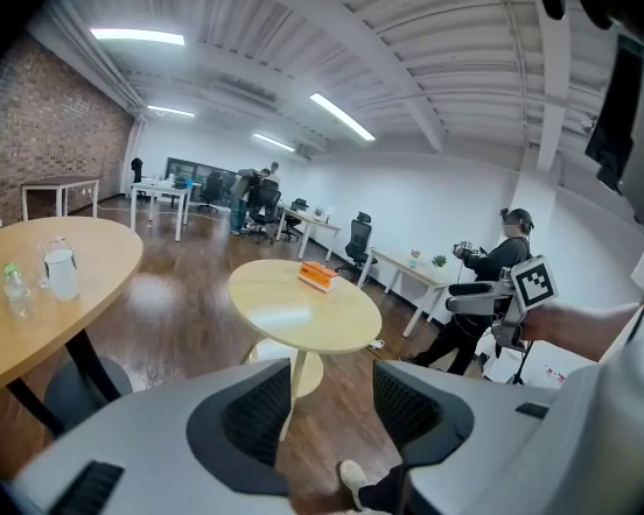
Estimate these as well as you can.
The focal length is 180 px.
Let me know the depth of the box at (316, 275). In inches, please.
27.7 inches
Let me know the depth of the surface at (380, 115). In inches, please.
101.6 inches
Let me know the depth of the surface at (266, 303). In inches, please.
20.1 inches
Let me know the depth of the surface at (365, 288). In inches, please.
116.1 inches
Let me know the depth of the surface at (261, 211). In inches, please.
135.2 inches
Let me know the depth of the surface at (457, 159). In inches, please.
83.8 inches
